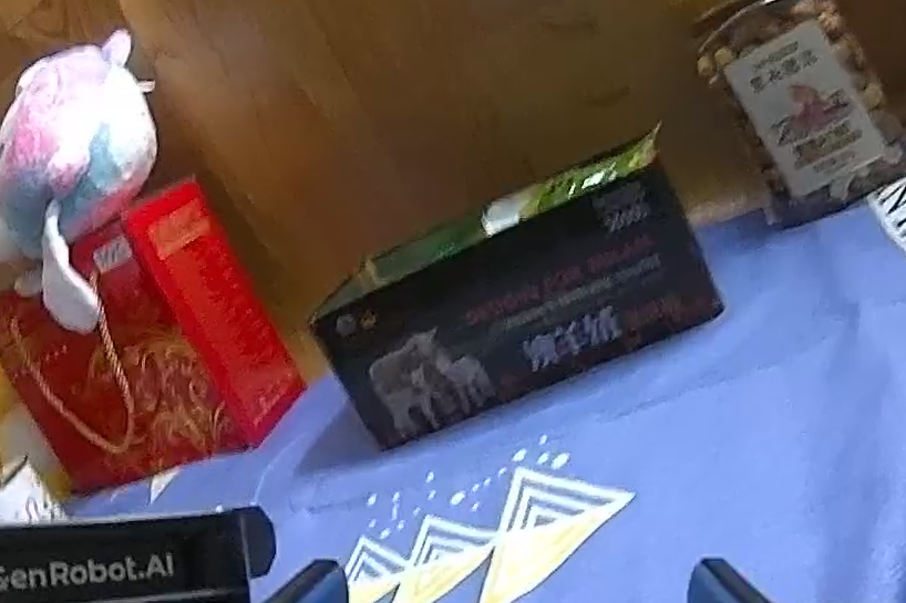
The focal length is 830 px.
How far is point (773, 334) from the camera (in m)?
0.347
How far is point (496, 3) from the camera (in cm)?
52.8
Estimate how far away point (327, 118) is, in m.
0.588
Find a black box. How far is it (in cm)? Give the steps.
Pixel: (576, 270)
Edges: (338, 376), (687, 223)
Apparent size = √((687 − 338)² + (376 − 223)²) = 381 px
Real size ≈ 19.8 cm
Depth = focal length × real size / apparent size = 830 × 19.8 / 381 = 43.1 cm
